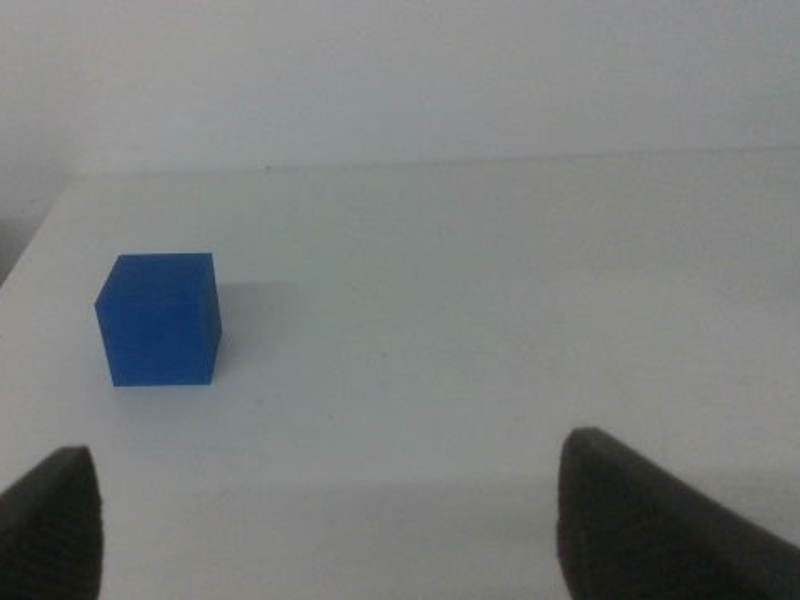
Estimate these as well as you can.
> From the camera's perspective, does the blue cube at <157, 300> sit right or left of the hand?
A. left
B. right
A
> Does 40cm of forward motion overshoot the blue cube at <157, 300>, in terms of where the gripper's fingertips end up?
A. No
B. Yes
B
